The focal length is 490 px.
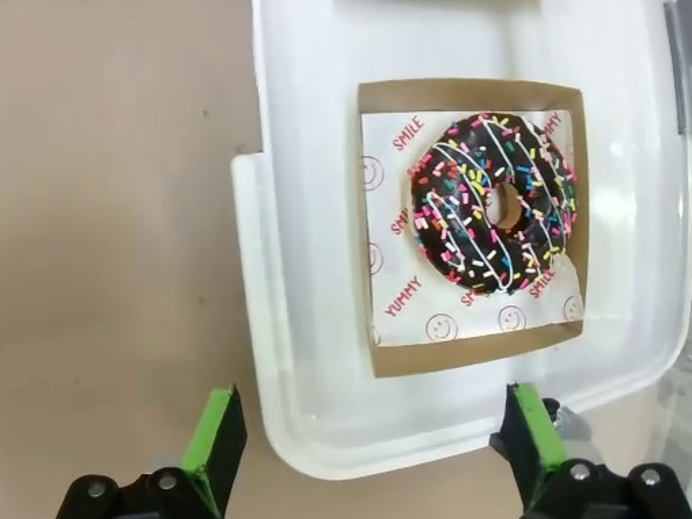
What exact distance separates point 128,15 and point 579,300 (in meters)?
0.294

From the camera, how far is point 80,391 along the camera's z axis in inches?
9.58

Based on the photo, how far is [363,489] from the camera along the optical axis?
290mm

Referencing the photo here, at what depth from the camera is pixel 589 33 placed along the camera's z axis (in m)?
0.263

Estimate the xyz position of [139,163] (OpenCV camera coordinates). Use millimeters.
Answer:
(-105, -48, 230)

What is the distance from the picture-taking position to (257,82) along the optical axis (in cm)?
21.4

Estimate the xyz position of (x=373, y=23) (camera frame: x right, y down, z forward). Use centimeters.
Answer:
(1.4, -12.3, 23.6)

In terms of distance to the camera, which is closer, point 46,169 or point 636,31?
point 46,169

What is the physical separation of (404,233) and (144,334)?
0.149m

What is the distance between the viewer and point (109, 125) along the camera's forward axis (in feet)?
0.733

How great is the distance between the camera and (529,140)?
227mm

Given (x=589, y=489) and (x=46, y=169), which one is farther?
(x=46, y=169)

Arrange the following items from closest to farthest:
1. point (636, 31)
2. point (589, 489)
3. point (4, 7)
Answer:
point (589, 489)
point (4, 7)
point (636, 31)

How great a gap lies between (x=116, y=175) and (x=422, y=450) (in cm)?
22.2

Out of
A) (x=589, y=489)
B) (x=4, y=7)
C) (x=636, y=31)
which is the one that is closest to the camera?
(x=589, y=489)

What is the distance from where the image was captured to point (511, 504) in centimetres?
32.1

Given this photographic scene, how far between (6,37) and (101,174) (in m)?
0.101

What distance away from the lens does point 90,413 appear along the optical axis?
246 millimetres

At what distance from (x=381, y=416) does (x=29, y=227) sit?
22.3 cm

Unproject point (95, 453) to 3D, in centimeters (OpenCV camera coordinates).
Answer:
(-14.9, 11.6, 25.1)

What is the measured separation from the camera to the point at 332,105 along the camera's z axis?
239mm

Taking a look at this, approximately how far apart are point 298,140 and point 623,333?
0.842ft

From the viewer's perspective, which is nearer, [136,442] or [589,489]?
[589,489]
